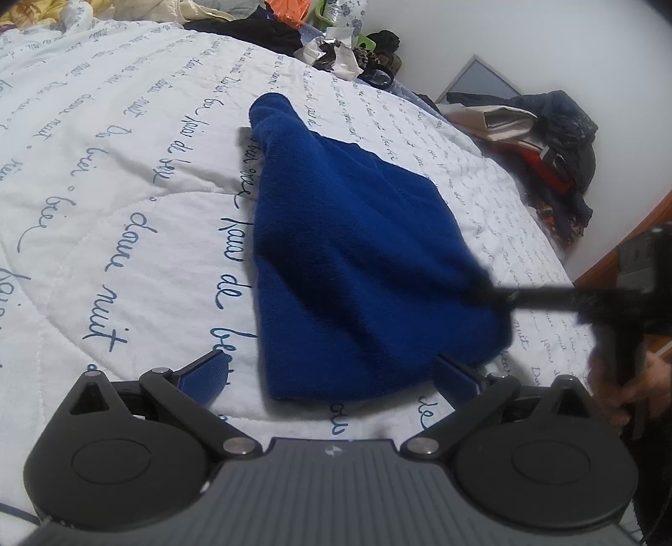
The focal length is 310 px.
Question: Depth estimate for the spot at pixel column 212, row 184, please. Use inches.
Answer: 8.6

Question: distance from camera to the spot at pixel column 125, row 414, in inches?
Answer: 2.4

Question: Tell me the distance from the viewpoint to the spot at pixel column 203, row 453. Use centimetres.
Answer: 5.6

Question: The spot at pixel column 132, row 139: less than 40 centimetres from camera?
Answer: yes

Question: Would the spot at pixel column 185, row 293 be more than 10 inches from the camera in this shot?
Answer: no

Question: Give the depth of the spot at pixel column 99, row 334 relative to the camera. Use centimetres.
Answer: 12.2

